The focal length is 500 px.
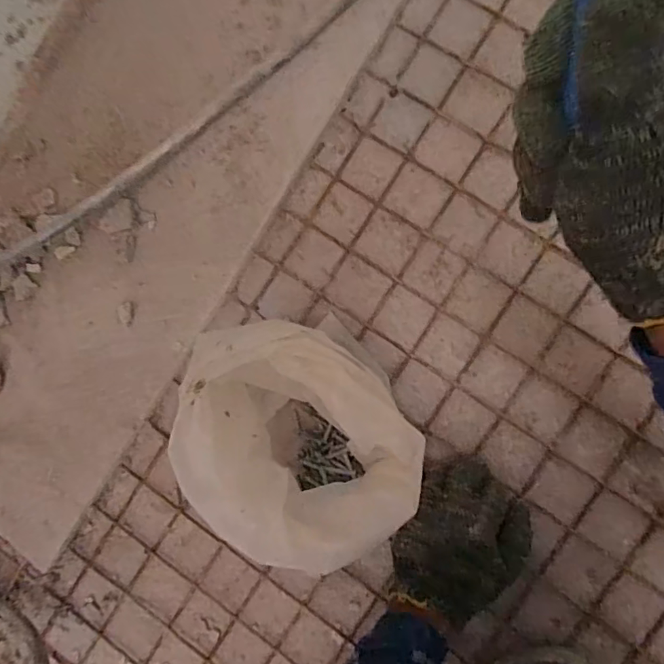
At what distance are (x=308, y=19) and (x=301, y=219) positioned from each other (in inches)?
8.05

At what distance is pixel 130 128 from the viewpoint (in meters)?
0.547

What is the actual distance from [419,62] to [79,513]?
603mm

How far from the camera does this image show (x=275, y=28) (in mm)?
522

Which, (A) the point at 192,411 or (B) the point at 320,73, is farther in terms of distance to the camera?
(B) the point at 320,73

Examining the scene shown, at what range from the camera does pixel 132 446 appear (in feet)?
1.807

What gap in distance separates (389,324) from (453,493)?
0.172 m

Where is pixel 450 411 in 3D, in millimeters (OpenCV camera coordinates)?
(119, 79, 502)

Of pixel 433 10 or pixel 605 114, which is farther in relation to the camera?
pixel 433 10

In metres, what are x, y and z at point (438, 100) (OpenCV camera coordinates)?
(0.108, -0.232, 0.503)

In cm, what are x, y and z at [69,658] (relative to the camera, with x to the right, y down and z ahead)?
(-28.8, 35.9, 54.8)

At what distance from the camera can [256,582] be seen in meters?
0.531

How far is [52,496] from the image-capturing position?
1.812 ft

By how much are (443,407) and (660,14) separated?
38.4 centimetres

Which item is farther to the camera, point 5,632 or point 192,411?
point 5,632

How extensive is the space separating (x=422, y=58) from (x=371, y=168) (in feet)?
0.392

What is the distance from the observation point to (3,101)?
0.520 meters

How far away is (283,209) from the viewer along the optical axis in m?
0.527

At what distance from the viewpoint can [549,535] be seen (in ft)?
1.574

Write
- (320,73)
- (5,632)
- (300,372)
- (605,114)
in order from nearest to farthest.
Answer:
(605,114), (300,372), (320,73), (5,632)

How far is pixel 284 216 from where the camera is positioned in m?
0.527

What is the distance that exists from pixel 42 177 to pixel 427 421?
1.626ft

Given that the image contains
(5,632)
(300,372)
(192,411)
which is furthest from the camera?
(5,632)
